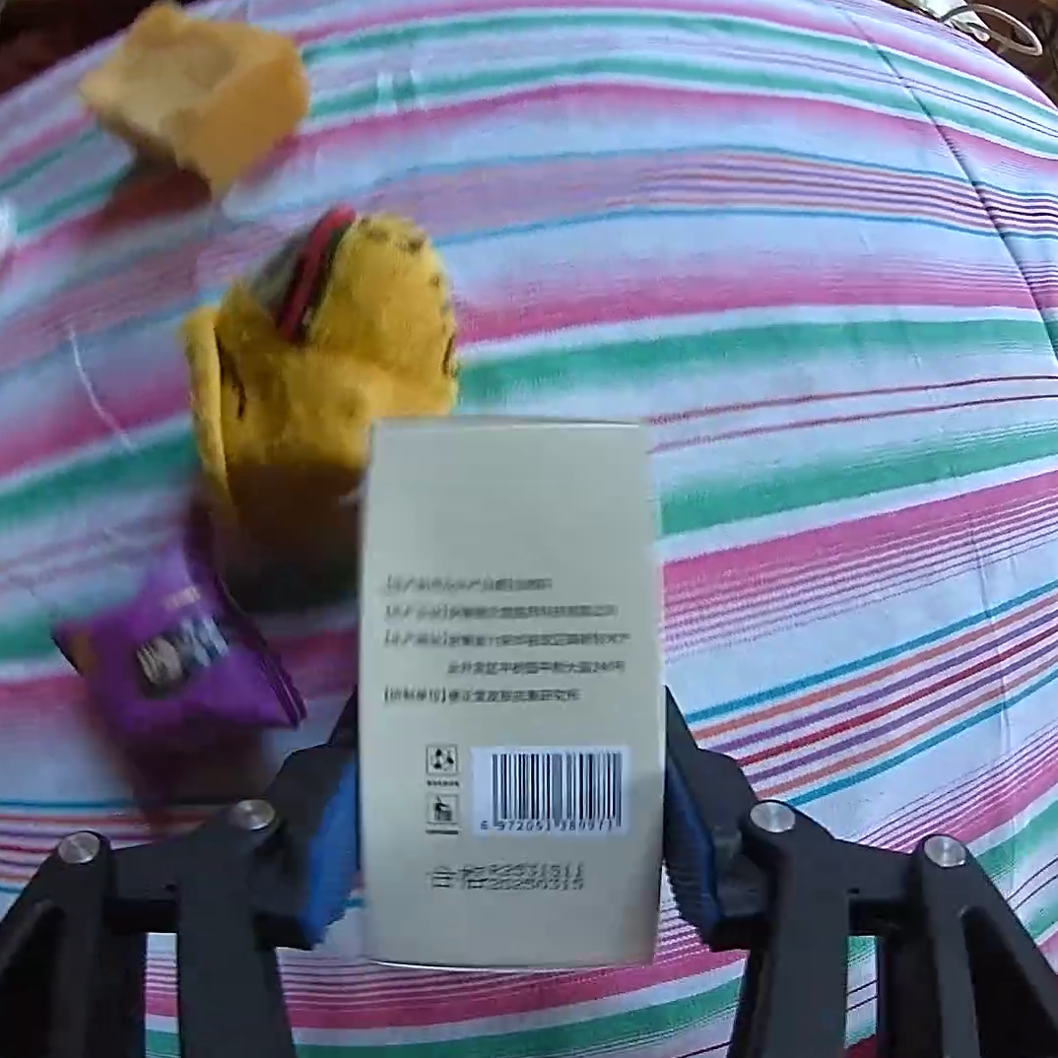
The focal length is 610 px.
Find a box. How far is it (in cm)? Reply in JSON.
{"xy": [509, 576], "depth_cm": 9.8}
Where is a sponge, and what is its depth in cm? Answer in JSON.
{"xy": [208, 96], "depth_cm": 13.8}
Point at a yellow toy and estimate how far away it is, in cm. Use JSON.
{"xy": [291, 389], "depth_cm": 11.9}
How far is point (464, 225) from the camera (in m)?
0.171
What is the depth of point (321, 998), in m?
0.125
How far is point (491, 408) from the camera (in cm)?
16.0
